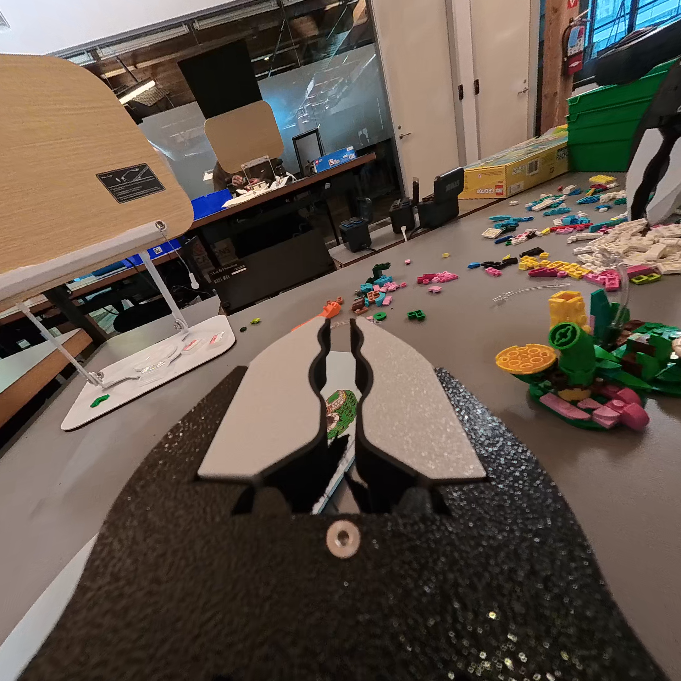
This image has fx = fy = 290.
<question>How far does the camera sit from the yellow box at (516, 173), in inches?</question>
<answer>22.3</answer>
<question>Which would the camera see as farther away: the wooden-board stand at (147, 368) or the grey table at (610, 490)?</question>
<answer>wooden-board stand</answer>
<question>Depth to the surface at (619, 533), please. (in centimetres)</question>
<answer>12.0</answer>
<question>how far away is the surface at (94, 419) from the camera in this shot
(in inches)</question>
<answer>13.5</answer>
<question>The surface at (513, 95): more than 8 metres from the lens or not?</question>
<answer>No.</answer>
